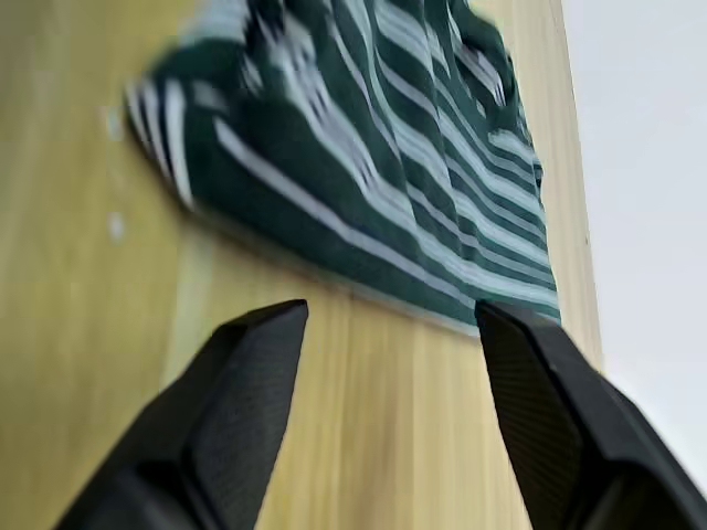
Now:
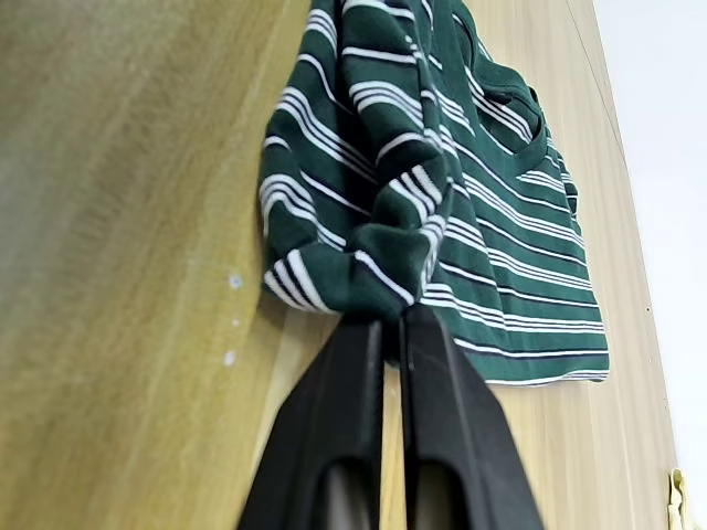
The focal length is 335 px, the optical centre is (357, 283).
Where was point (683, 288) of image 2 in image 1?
[621, 215]
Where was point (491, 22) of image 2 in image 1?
out of view
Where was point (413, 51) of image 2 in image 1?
out of view
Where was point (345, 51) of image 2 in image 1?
out of view
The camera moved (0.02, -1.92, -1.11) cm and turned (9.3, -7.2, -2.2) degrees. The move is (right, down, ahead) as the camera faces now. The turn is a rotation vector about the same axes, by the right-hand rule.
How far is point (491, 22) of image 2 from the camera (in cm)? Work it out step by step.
Same point in image 1: out of view, so can't triangulate
Estimated depth ≈ 29.0 cm
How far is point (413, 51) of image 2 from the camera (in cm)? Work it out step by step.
Same point in image 1: out of view, so can't triangulate
Estimated depth ≈ 12.3 cm
